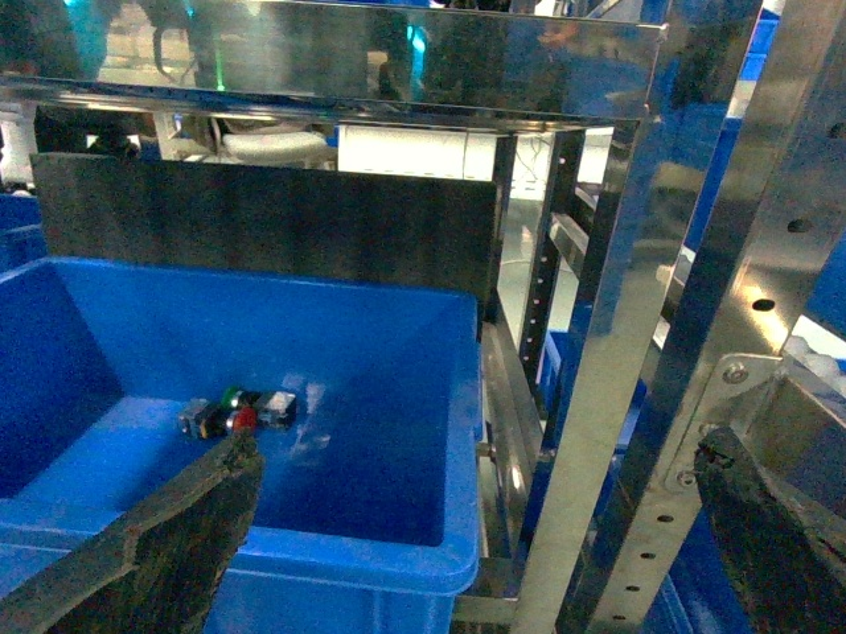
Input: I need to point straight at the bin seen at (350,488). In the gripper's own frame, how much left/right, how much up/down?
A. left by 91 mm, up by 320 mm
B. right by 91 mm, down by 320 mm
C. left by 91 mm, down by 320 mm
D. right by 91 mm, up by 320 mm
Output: C
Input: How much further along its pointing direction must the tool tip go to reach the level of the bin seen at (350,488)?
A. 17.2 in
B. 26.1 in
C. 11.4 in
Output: C
